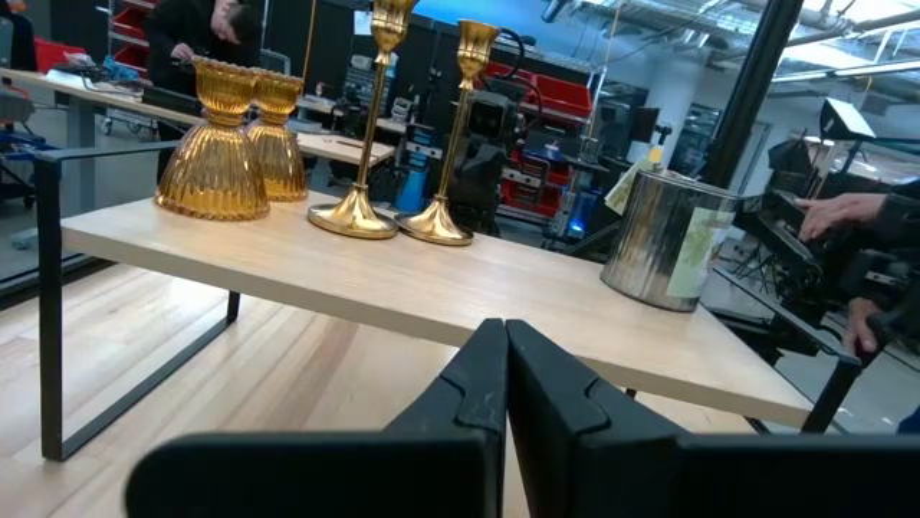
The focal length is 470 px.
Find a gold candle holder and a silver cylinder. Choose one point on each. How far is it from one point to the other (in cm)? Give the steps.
Gold candle holder: pixel (212, 184), depth ≈ 28.8 cm
Silver cylinder: pixel (679, 216), depth ≈ 32.3 cm
Gap in the image plane ≈ 30.7 cm
Depth gap = 32.3 - 28.8 = 3.5 cm
Distance = √(gap in the image plane² + depth gap²) = √(30.7² + 3.5²) = 30.9 cm
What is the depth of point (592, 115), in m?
4.507
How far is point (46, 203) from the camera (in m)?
0.222
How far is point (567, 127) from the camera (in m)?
4.673
